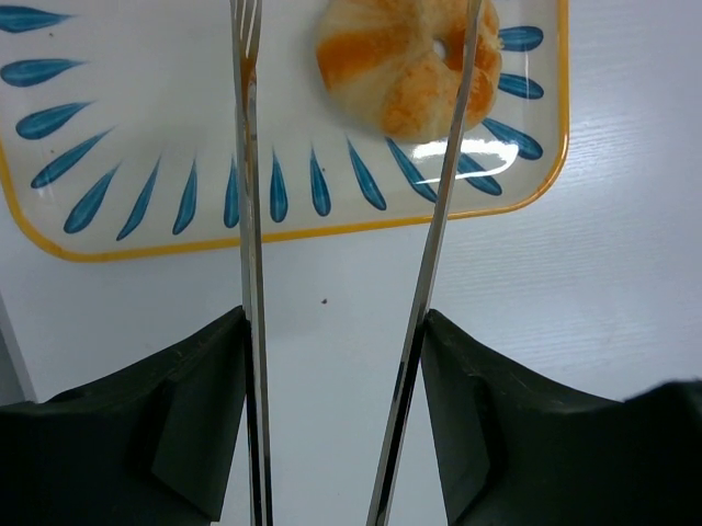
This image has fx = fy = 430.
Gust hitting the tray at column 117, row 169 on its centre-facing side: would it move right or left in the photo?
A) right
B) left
B
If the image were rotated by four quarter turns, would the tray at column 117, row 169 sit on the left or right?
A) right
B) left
B
